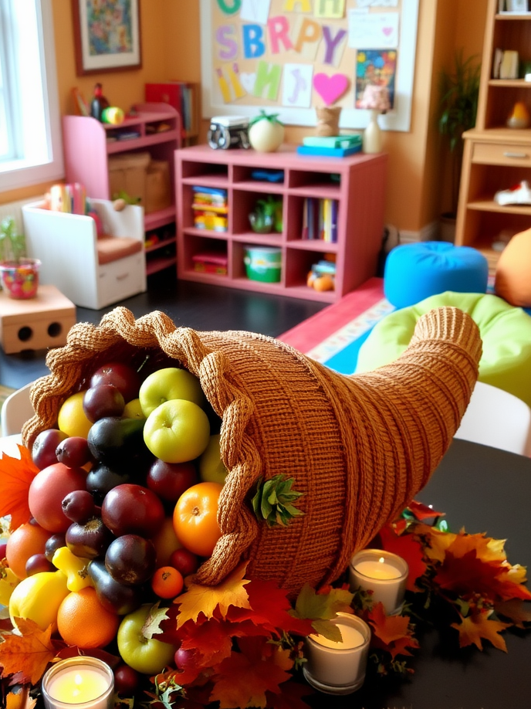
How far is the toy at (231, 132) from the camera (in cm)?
491.4
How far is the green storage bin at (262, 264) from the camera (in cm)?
483.6
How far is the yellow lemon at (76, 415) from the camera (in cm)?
96.8
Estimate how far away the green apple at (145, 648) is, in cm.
87.7
